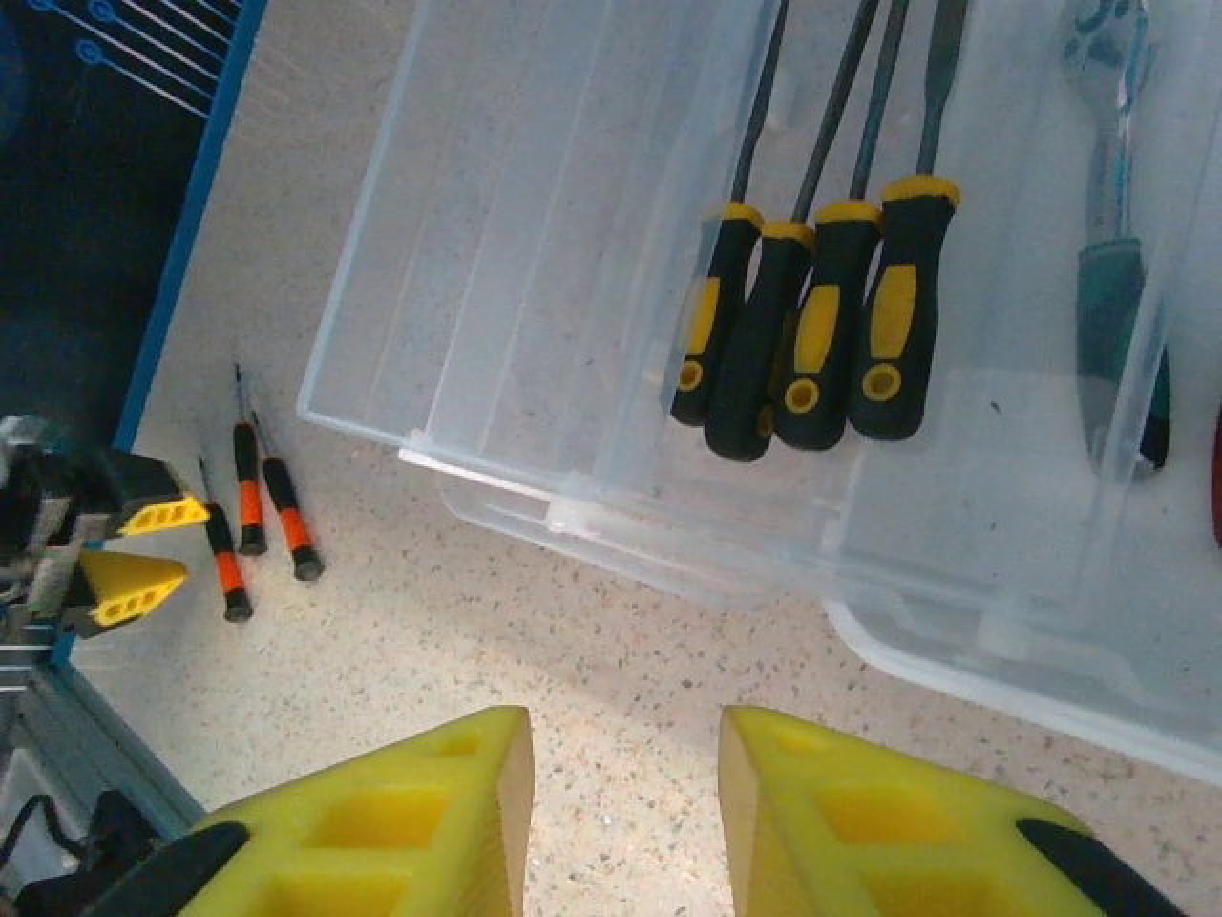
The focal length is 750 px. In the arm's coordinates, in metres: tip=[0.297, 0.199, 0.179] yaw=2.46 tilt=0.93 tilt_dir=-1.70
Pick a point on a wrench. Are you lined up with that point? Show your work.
Wrench: pixel (1112, 308)
Spot straight below the gripper: (944, 708)
Offset right in the picture ~ 0.061 m
Offset up in the picture ~ 0.104 m
Picture right, in the arm's axes = (cos(yaw), sin(yaw)) = (cos(2.46), sin(2.46)) = (-0.777, 0.630)
Picture up, in the arm's axes = (-sin(yaw), cos(yaw)) = (-0.630, -0.777)
Move = offset right * picture right + offset up * picture up = 0.061 * (-0.777, 0.630) + 0.104 * (-0.630, -0.777) = (-0.113, -0.042) m
New position = tip + move = (0.297, 0.199) + (-0.113, -0.042) = (0.184, 0.157) m
Length of the move = sqrt((-0.113)**2 + (-0.042)**2) = 0.121 m
Lined up (within 0.02 m)? 0.121 >= 0.02, so no
